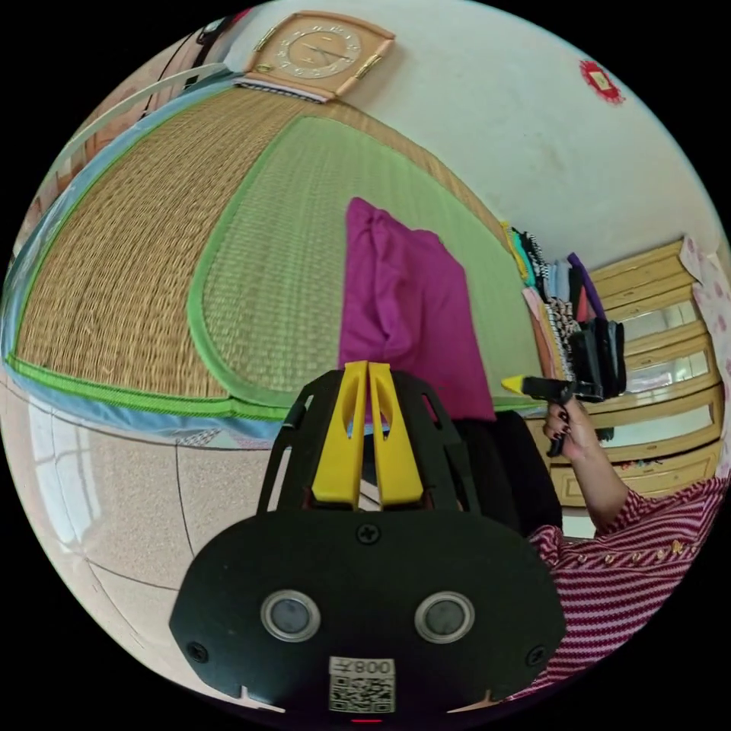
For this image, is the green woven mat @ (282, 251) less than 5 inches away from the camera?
No

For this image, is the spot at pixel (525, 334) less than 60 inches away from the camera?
Yes

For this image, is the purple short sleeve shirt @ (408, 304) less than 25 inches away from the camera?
Yes

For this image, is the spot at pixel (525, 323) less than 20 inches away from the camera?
No

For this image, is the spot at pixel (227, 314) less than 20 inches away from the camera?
Yes

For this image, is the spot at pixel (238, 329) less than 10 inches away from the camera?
Yes

